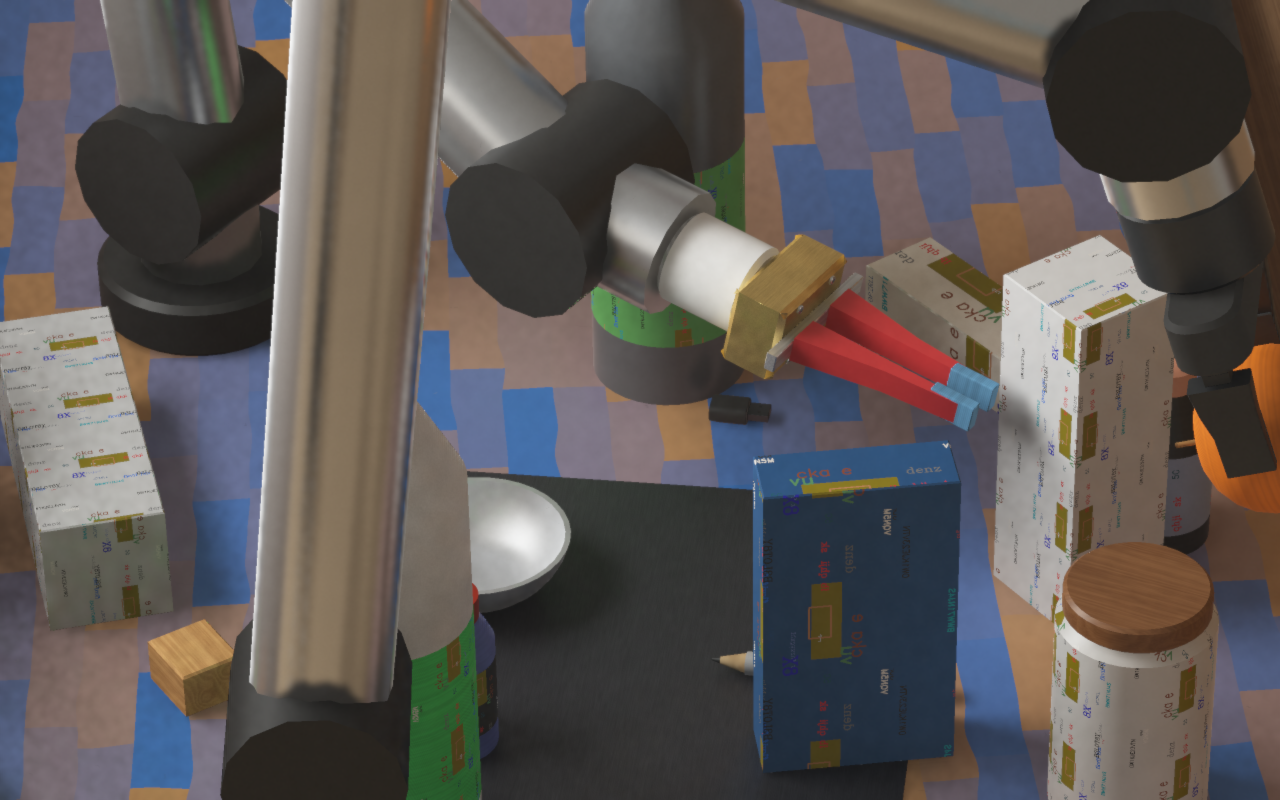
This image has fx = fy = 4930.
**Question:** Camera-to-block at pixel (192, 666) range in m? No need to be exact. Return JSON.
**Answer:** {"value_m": 2.6}

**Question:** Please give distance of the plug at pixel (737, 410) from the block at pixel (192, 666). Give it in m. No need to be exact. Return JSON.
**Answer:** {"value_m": 0.4}

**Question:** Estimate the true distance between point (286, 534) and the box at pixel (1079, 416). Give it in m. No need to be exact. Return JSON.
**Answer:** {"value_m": 0.5}

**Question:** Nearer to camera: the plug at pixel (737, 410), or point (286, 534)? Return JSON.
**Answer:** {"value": "point (286, 534)"}

